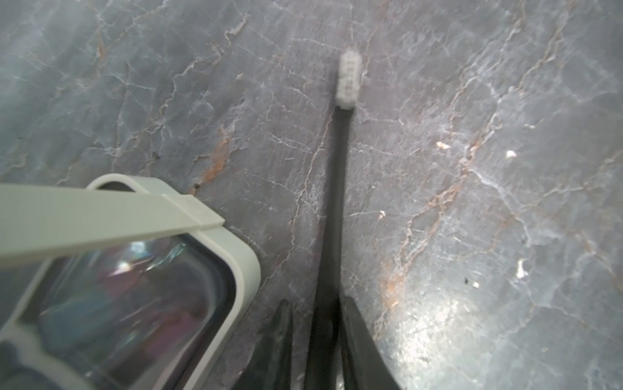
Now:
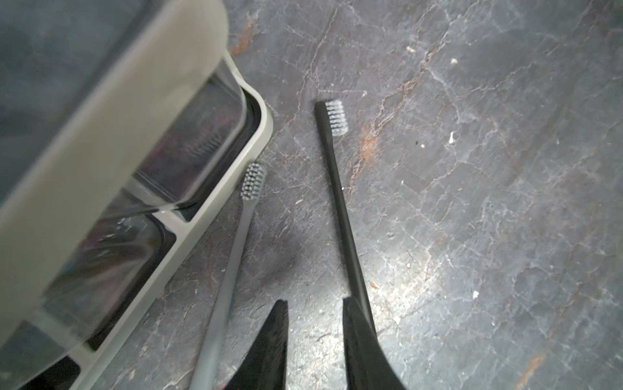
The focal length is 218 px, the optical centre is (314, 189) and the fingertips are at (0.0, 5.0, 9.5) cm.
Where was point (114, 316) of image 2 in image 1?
out of view
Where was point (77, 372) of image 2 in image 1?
out of view
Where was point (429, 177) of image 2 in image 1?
[492, 332]
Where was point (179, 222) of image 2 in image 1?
out of view
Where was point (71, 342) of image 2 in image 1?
out of view
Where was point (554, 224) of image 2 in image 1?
out of view
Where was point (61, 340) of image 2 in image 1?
out of view
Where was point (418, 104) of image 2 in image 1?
[463, 223]
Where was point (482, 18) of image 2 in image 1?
[547, 87]
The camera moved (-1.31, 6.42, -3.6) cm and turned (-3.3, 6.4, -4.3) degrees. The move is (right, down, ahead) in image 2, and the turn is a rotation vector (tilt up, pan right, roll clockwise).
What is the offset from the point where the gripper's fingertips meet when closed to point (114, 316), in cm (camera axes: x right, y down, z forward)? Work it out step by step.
In image 1: out of view, so can't triangulate
Estimated depth: about 11.3 cm
Right of the camera: about -10.4 cm
Down from the camera: about 6.2 cm
From the fingertips = (right, down, depth) - fingertips = (-10.4, 6.2, 11.3) - (0.0, 5.0, 9.5) = (-10.4, 1.2, 1.8) cm
Would closing now pinch that exact spot? no
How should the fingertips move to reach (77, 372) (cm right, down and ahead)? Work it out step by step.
In image 1: out of view, so can't triangulate
Estimated depth: about 11.3 cm
Right of the camera: about -12.3 cm
Down from the camera: about 8.9 cm
From the fingertips = (right, down, depth) - fingertips = (-12.3, 8.9, 11.3) - (0.0, 5.0, 9.5) = (-12.3, 3.9, 1.8) cm
Would closing now pinch that exact spot? no
